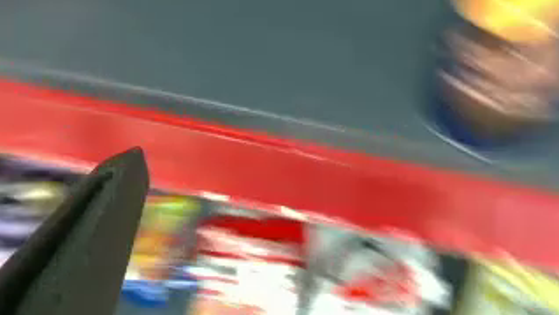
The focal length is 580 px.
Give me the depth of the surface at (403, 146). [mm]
About 260 millimeters

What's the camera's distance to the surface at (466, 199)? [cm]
About 26 centimeters

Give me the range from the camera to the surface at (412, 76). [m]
About 0.29 meters

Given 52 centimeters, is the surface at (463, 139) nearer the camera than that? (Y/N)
Y

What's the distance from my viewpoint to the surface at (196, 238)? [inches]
About 26 inches

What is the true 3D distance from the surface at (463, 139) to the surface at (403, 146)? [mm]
About 27 millimeters

